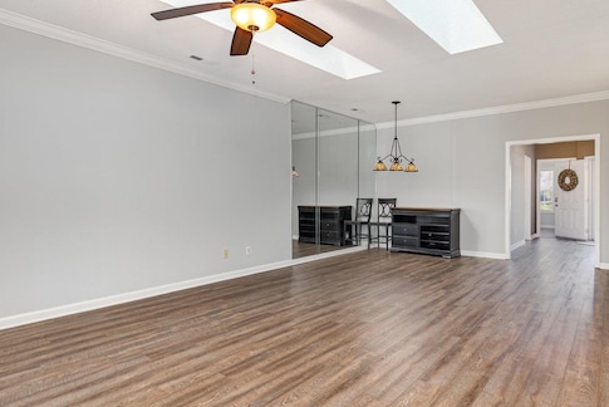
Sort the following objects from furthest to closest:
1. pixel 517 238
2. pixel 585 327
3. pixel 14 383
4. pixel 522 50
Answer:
1. pixel 517 238
2. pixel 522 50
3. pixel 585 327
4. pixel 14 383

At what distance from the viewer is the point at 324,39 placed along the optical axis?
2885mm

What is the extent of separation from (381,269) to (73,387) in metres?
4.25

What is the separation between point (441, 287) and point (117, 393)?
3652mm

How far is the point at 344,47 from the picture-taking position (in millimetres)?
3979

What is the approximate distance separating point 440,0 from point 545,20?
957 millimetres

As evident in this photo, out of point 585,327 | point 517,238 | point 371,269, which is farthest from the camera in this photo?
point 517,238

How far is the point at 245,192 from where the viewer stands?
17.9 ft

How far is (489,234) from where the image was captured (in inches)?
265

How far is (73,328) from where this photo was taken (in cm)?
342

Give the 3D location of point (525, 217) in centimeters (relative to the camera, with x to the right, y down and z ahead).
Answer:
(532, 34, 902)

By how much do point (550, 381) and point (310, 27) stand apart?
9.26 ft

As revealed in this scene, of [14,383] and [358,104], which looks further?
[358,104]

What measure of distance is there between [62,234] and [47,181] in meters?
0.51

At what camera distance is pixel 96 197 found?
397 centimetres

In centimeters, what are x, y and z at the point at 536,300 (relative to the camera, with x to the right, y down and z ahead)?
(251, 105, 406)

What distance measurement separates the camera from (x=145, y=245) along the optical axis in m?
4.36

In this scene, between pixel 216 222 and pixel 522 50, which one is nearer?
pixel 522 50

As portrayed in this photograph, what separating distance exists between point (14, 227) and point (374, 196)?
6.29 m

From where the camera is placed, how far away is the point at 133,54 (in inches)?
165

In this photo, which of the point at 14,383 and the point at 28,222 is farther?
the point at 28,222

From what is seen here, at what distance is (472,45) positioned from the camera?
388 cm

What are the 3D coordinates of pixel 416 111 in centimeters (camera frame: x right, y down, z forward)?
(203, -168, 686)
